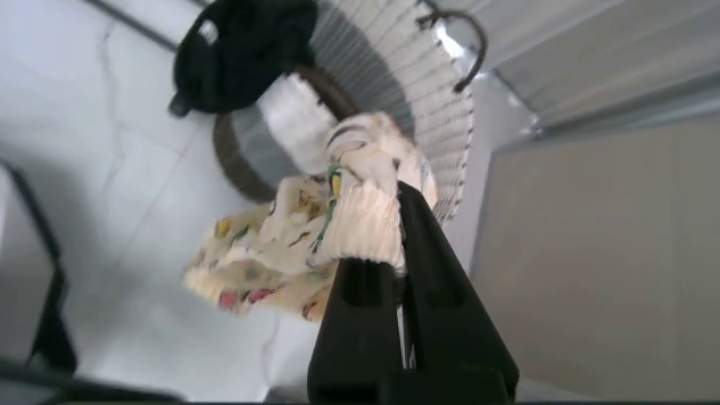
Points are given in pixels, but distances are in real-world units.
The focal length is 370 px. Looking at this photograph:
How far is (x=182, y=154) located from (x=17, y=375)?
60.3 centimetres

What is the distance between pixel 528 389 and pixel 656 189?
634mm

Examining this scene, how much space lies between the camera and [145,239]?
762mm

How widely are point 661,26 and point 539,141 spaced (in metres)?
0.477

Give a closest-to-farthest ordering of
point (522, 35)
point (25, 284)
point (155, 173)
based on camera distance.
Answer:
point (25, 284), point (155, 173), point (522, 35)

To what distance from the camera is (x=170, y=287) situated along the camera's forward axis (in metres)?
0.777

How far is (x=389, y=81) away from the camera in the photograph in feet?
2.583

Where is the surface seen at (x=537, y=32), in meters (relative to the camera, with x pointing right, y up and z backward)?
(0.604, 0.580, -1.249)

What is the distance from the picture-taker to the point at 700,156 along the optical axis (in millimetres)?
934

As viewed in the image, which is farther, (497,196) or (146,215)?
(497,196)

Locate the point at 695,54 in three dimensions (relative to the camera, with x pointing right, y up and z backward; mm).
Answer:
(1068, 473, -1167)

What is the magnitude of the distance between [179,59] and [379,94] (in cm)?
44.4

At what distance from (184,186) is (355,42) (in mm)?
484

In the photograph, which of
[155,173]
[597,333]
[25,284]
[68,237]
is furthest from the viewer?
[597,333]

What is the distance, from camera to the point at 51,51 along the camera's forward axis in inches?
27.86

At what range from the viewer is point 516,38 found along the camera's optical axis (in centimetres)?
130.4

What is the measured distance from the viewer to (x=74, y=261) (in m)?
0.694

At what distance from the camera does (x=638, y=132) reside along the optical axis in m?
1.078

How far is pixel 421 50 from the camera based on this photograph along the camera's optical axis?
2.273 feet

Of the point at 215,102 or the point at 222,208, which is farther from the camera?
the point at 222,208

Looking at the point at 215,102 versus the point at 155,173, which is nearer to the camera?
the point at 215,102

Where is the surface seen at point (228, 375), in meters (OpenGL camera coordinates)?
(-0.296, -0.389, -0.819)

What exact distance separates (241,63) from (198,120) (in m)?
0.454
